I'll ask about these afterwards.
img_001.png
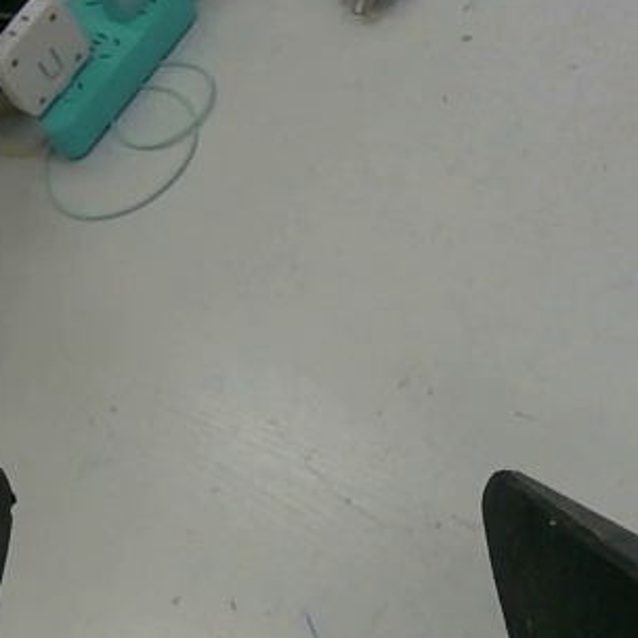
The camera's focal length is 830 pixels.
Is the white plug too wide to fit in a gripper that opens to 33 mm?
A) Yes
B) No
A) Yes
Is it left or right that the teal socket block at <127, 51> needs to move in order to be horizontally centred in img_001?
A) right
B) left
A) right
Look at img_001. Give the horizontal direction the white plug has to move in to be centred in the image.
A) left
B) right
B) right
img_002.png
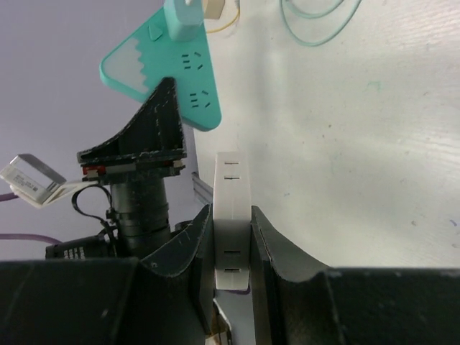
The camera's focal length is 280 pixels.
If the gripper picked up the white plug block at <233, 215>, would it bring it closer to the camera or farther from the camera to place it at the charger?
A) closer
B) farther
B) farther
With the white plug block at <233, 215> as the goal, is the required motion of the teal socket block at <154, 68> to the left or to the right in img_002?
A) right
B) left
A) right
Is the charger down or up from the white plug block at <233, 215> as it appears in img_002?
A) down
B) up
B) up
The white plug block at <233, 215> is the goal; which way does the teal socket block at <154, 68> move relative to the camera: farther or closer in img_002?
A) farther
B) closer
B) closer
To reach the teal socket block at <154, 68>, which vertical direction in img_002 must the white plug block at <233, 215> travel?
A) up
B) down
A) up
